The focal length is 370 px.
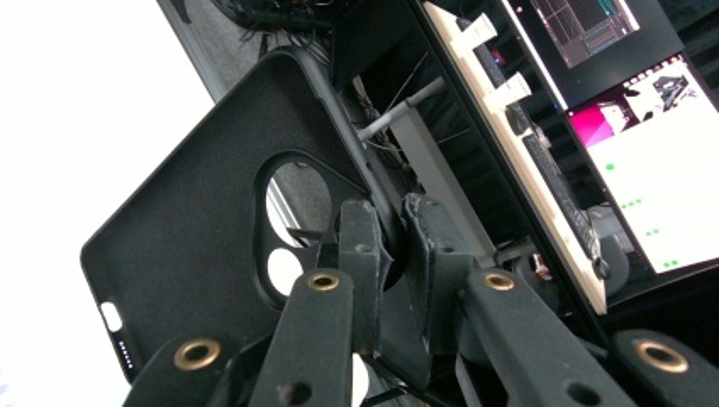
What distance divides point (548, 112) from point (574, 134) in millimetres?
310

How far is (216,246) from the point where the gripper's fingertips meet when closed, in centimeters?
6.1

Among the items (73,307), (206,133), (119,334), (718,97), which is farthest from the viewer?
(718,97)

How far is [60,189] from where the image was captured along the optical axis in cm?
26.7

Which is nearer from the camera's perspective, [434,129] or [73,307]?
[73,307]

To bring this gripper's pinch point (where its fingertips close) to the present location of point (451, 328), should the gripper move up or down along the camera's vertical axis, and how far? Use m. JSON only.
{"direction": "down", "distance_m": 0.020}

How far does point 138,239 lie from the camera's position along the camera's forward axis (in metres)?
0.160

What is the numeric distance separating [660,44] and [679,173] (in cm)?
40.3

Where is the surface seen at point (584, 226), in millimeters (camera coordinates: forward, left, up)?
(1252, -771, -81)

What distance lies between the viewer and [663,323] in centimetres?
92.6

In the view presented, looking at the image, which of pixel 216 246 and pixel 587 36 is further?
pixel 587 36

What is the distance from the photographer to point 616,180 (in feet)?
4.059

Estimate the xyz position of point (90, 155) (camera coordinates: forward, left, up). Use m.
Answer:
(0.292, 0.214, 0.038)

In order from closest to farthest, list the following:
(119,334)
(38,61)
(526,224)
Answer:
(119,334) → (38,61) → (526,224)

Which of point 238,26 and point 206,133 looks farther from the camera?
point 238,26

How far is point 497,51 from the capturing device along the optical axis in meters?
1.371

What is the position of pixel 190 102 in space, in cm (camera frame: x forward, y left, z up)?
(41.0, 18.8, 11.2)

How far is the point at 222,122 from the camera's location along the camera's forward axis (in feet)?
0.353

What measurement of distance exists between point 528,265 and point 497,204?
0.326 m

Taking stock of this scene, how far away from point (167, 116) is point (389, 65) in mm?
1616

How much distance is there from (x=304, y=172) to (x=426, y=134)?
21.70 inches

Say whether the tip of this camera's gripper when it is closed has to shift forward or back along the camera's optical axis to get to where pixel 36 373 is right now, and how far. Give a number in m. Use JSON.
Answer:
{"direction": "forward", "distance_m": 0.104}

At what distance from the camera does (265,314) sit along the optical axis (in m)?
0.119

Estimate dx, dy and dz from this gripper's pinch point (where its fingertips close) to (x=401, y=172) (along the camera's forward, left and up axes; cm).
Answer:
(196.7, -22.9, 17.8)

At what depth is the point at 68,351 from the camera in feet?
0.759

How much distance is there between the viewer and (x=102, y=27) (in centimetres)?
34.8

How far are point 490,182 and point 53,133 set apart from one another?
179.8 cm
